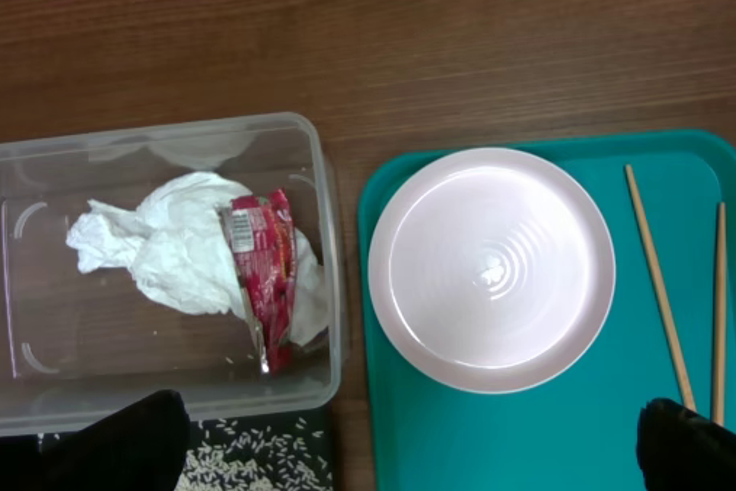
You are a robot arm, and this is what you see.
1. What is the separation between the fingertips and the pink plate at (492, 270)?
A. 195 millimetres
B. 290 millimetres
B
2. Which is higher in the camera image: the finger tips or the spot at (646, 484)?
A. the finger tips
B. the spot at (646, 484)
A
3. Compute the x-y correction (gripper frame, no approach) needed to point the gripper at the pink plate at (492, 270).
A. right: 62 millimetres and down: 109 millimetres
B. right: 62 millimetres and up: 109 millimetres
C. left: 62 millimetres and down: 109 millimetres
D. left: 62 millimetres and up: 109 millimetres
A
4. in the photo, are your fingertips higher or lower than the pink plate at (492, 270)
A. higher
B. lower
B
